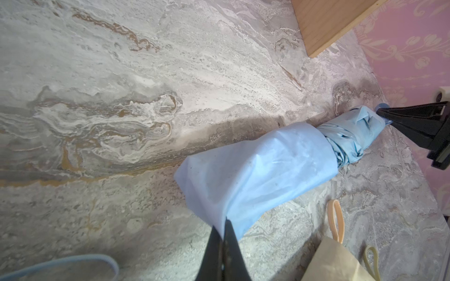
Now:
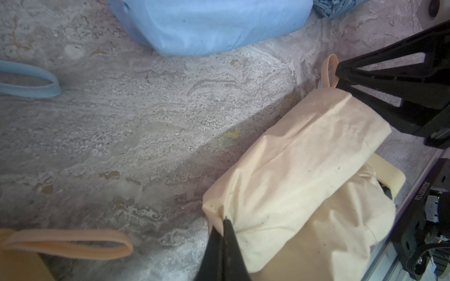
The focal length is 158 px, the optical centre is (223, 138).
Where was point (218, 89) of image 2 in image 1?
[249, 244]
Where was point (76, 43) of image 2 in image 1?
[138, 216]
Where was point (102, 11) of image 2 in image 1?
[164, 181]
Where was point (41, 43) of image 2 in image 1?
[110, 221]
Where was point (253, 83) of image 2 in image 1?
[278, 233]
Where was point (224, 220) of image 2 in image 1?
moved
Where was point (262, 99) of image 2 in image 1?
[286, 248]
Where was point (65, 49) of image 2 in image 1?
[127, 224]
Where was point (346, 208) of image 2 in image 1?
out of view
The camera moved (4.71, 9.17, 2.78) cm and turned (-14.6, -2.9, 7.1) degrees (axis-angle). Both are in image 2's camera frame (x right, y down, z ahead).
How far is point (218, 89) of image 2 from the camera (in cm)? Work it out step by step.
Match in image 1: (249, 244)
Lens distortion: small, but non-square pixels can throw off triangulation
Depth by eye ≈ 14.2 cm
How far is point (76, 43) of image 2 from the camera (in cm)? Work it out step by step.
Match in image 1: (138, 216)
Lens distortion: small, but non-square pixels can throw off triangulation
Depth by eye ≈ 10.8 cm
